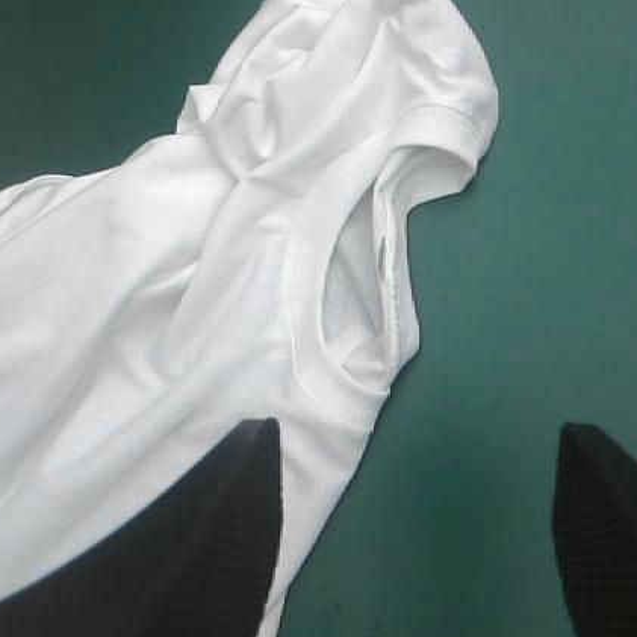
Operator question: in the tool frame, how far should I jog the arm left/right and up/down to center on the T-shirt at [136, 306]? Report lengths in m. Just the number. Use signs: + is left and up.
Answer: 0.139, -0.073
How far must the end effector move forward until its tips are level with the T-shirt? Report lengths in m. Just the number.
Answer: 0.243
